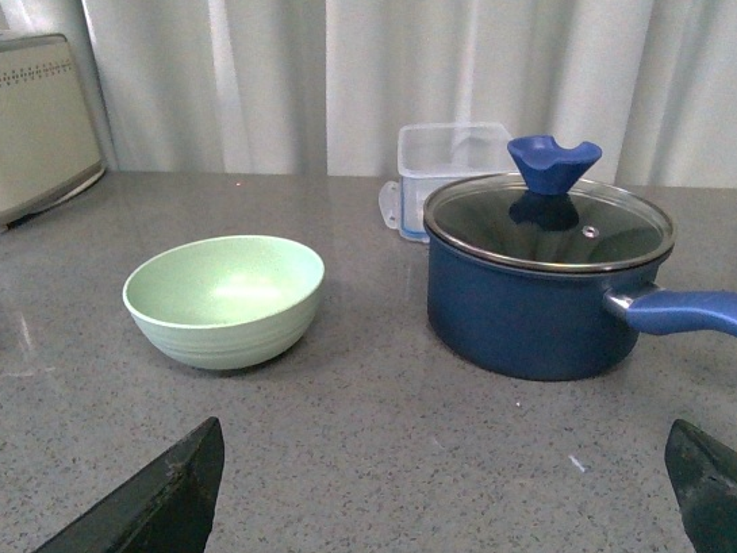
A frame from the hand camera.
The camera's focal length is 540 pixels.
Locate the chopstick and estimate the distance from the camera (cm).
The camera can't see the chopstick from here.
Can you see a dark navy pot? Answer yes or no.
Yes
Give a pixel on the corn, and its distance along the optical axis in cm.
This photo doesn't show any corn.
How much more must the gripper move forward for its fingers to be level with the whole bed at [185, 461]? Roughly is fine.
I don't see any whole bed in this image.
